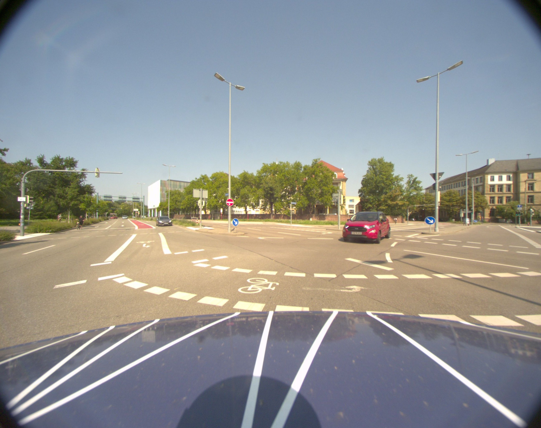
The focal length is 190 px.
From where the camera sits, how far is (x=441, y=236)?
13410mm

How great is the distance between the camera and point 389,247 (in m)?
9.23

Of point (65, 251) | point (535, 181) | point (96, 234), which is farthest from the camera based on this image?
point (535, 181)

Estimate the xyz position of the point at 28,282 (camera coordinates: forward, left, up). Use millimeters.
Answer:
(4945, 6327, -1722)

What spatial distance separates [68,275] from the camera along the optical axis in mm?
5476

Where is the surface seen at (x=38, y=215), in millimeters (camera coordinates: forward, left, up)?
(44805, 54935, 150)

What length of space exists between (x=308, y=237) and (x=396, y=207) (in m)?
58.1

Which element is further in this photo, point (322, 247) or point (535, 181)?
point (535, 181)

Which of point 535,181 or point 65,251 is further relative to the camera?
point 535,181

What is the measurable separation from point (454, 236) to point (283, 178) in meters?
44.5

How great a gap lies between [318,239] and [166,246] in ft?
29.4

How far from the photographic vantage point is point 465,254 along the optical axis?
7.78 metres

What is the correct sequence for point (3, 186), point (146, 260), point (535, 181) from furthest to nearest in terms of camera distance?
point (535, 181) → point (3, 186) → point (146, 260)

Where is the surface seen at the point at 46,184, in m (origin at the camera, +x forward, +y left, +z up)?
(50.00, 59.17, 8.25)

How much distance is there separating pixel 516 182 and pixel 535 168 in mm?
6130

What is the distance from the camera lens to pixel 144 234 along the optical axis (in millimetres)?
16876

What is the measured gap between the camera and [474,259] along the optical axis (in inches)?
271

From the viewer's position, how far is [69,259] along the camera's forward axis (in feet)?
25.1

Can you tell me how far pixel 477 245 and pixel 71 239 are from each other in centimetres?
2552

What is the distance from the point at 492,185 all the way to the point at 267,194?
9318cm

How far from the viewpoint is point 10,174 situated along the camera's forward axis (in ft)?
75.6

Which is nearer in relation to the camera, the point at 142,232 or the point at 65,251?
the point at 65,251

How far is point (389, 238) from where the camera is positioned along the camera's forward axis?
37.5ft
